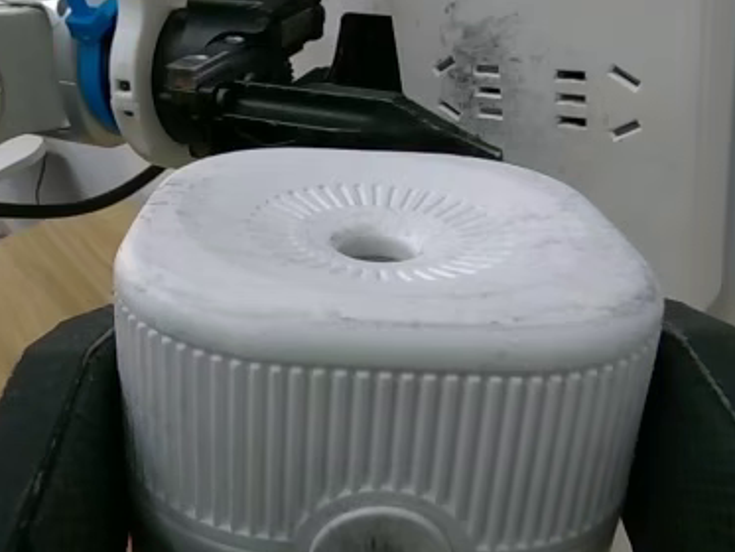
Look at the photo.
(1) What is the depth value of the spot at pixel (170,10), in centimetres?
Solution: 21.5 centimetres
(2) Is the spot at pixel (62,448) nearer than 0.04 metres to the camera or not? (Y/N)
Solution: N
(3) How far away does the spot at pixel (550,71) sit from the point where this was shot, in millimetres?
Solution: 203 millimetres
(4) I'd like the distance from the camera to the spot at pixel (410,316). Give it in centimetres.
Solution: 6.6 centimetres
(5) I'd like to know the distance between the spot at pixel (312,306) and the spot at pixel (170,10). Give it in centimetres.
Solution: 17.6 centimetres
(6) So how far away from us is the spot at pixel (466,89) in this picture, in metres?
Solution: 0.226 metres
